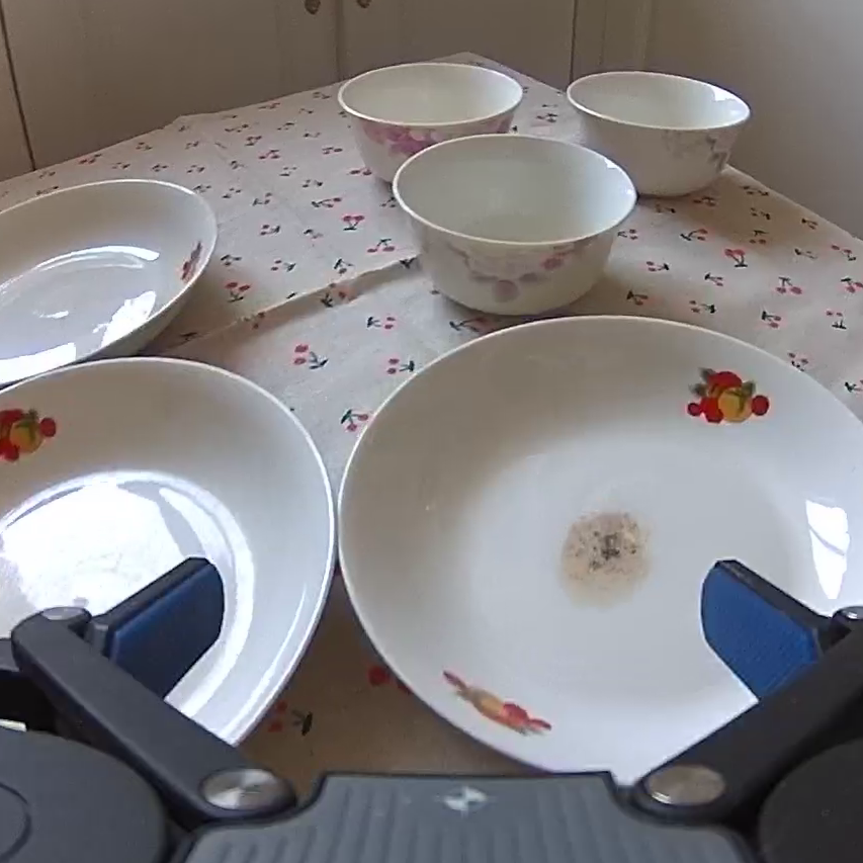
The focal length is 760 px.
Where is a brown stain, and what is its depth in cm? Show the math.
Position in the image: (604, 550)
Edges: (562, 559), (648, 559)
Size in pixels = 648 - 562 = 86 px
Actual size ~ 2.8 cm
Distance = focal length * actual size / size in pixels = 760 * 2.8 / 86 = 24.7 cm
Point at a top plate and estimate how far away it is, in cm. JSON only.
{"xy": [81, 272], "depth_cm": 37.8}
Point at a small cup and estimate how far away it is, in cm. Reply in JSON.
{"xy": [683, 140], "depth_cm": 38.3}
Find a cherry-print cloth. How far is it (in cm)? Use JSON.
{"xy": [318, 299], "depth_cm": 34.3}
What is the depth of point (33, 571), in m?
0.226
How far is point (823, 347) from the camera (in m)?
0.325
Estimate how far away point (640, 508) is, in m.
0.249
